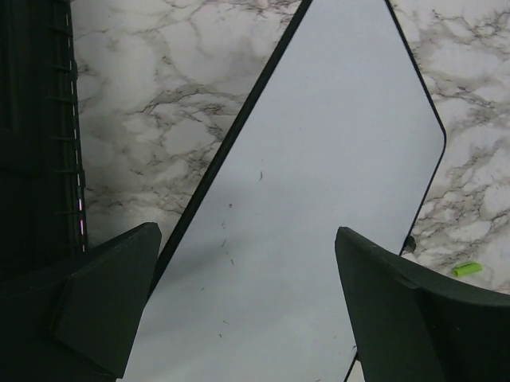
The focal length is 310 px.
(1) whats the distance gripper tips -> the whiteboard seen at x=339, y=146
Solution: Around 15.4 centimeters, I'd say.
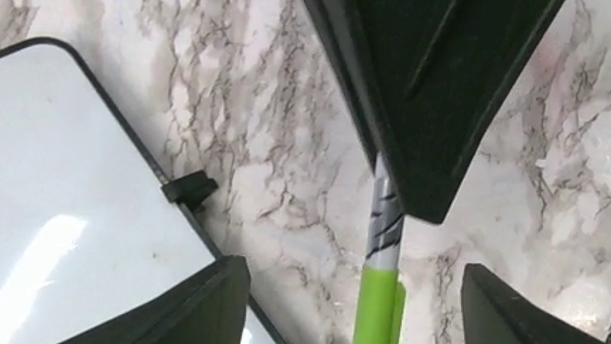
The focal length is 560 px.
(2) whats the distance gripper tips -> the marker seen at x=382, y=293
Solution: Around 1.6 centimeters, I'd say.
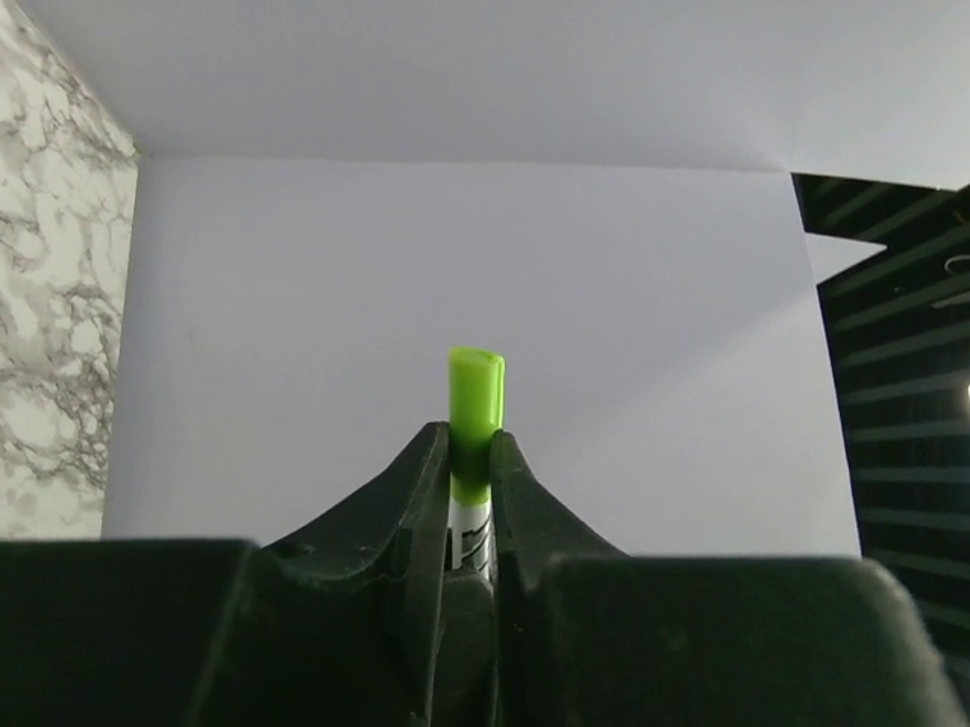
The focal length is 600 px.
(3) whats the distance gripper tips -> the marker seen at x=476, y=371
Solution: Around 2.4 centimeters, I'd say.
